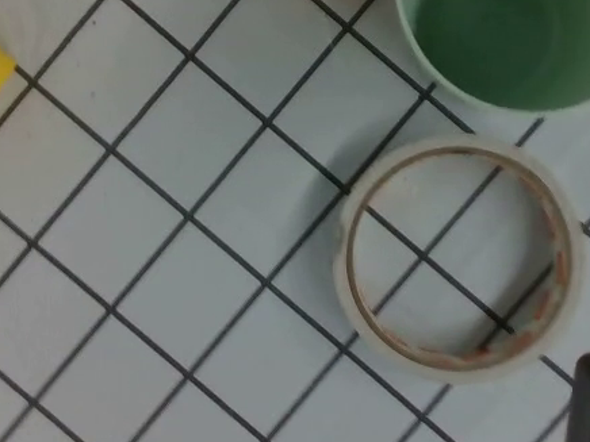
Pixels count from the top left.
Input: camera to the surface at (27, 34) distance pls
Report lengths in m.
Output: about 0.331 m
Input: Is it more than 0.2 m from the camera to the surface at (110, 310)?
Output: yes
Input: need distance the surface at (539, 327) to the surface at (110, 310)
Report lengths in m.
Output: about 0.166 m
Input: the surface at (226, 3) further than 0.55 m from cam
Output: no
